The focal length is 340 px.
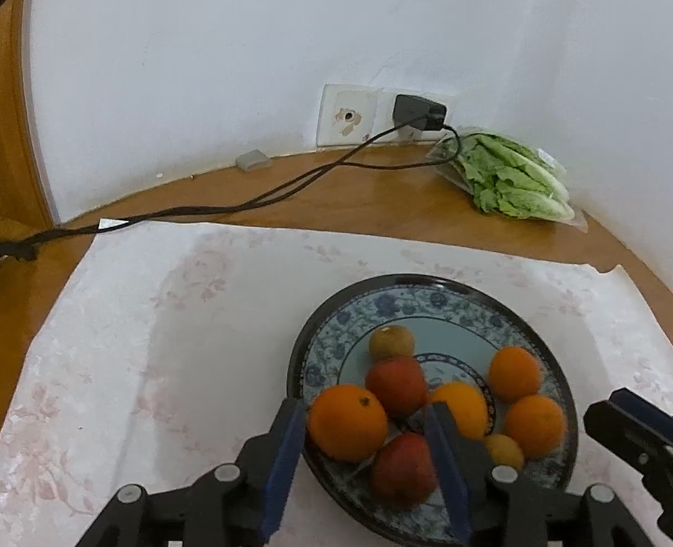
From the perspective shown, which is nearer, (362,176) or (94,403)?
(94,403)

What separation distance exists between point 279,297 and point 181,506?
167 mm

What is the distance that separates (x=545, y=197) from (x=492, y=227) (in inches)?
4.14

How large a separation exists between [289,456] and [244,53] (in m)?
0.370

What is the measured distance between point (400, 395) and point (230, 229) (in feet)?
0.660

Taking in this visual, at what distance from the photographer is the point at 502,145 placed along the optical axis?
399 millimetres

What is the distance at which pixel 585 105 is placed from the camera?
0.440 metres

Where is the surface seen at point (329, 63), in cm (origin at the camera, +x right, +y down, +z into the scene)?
(-1.3, -26.2, 36.4)

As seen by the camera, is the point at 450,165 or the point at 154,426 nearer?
the point at 154,426

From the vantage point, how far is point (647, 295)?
344 millimetres

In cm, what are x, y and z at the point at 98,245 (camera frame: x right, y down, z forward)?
(-20.8, -3.2, 24.5)

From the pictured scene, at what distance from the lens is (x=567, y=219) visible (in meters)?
0.373

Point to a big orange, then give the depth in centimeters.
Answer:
(348,422), 12.9 centimeters

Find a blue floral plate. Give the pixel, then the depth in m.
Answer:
[416, 298], 0.226 m

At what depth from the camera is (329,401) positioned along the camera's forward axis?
135mm

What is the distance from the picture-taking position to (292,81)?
0.356m

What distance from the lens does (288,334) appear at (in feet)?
0.665

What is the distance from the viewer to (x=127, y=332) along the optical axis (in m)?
0.184

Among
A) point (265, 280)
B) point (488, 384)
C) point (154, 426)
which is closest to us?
point (154, 426)

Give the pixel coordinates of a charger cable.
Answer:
(266, 196)
